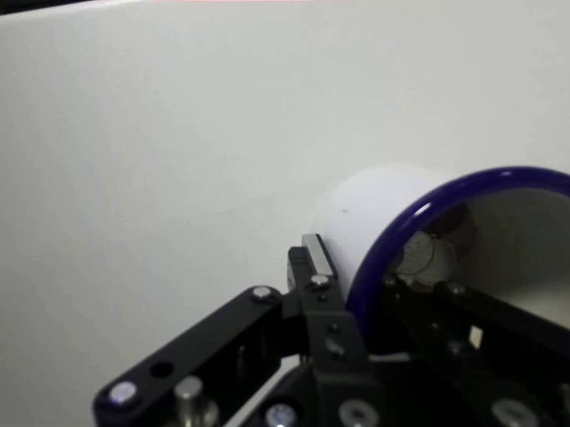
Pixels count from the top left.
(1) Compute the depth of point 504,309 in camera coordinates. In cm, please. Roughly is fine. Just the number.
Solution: 12
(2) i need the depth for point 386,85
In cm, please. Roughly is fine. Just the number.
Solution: 20
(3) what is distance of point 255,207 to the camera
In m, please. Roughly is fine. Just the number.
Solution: 0.20
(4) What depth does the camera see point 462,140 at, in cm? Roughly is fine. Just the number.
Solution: 21
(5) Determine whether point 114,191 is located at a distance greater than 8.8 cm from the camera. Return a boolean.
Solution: True
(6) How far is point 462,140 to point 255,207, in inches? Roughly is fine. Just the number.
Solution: 4
